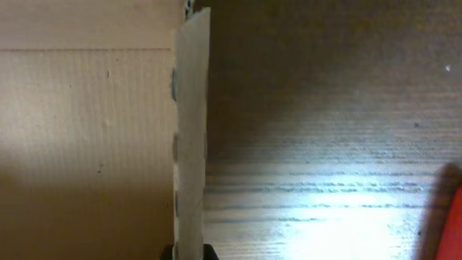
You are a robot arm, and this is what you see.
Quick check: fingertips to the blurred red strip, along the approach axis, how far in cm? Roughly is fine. 5 centimetres.
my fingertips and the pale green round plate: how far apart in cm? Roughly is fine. I don't see a pale green round plate.
